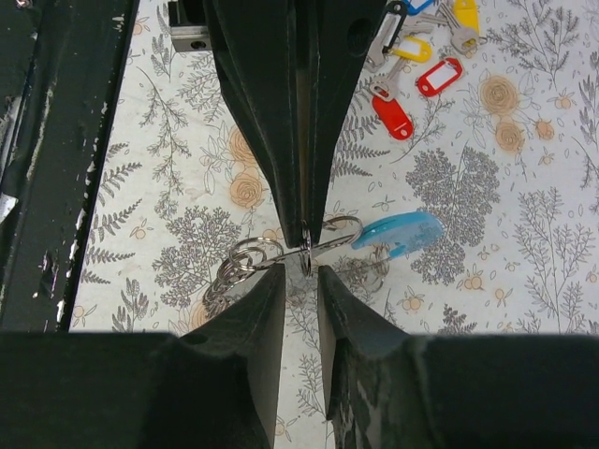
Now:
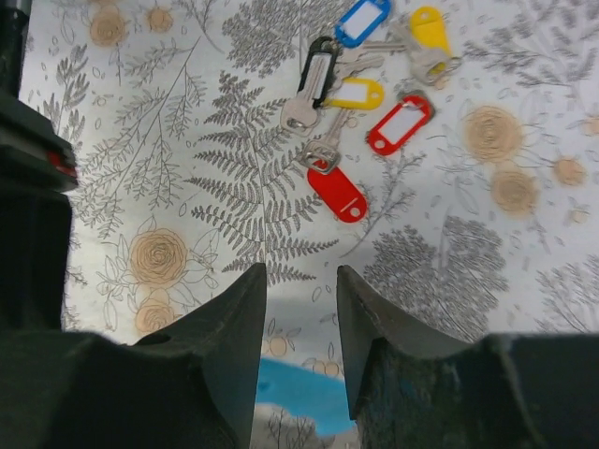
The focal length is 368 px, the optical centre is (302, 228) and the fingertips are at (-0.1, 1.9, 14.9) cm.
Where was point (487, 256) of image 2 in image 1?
[488, 178]
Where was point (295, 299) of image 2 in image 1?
[355, 188]
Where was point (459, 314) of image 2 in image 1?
[467, 214]
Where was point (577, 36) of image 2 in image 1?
[559, 40]
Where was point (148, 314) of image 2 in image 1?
[241, 185]
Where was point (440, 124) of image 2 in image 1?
[466, 82]
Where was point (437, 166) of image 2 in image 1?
[462, 110]
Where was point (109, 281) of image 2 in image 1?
[210, 155]
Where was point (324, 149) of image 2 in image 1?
[386, 84]
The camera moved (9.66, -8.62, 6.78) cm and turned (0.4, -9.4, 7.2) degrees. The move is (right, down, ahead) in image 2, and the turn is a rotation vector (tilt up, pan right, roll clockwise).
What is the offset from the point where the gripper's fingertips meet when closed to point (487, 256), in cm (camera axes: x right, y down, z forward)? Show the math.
Same point in image 1: (488, 178)
Lens distortion: small
Without the rotation = (488, 178) rotated by (-0.4, 9.4, -7.2) degrees = (562, 146)
Shift in y = 146 − 256 = -110 px
Pixels from centre = 146 − 228 = -82 px
Depth = (focal length × move down − pixels from centre × move ahead) / shift = (368 × (-8.62) − (-82) × 6.78) / (-110) = (-3172.16 − (-555.96)) / (-110) = -2616.2 / (-110) = 23.8 cm
Right of the camera = (x − centre x) × depth / focal length = (487 − 302) × 23.8 / 368 = 12.0 cm
Down from the camera = (y − centre y) × depth / focal length = (256 − 228) × 23.8 / 368 = 1.8 cm
From the fingertips = (right, down, depth) − fingertips = (12.0, 1.8, 23.8) − (-0.1, 1.9, 14.9) = (12.1, -0.1, 8.9) cm
Would the fingertips close on that exact spot? no
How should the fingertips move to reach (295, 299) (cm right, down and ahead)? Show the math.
Same point in image 1: (355, 188)
Lens distortion: small
Without the rotation = (355, 188) rotated by (-0.4, 9.4, -7.2) degrees = (413, 179)
Shift in y = 179 − 299 = -120 px
Pixels from centre = 179 − 228 = -49 px
Depth = (focal length × move down − pixels from centre × move ahead) / shift = (368 × (-8.62) − (-49) × 6.78) / (-120) = (-3172.16 − (-332.22)) / (-120) = -2839.94 / (-120) = 23.7 cm
Right of the camera = (x − centre x) × depth / focal length = (295 − 302) × 23.7 / 368 = -0.5 cm
Down from the camera = (y − centre y) × depth / focal length = (299 − 228) × 23.7 / 368 = 4.6 cm
From the fingertips = (right, down, depth) − fingertips = (-0.5, 4.6, 23.7) − (-0.1, 1.9, 14.9) = (-0.4, 2.7, 8.8) cm
Would the fingertips close on that exact spot? no
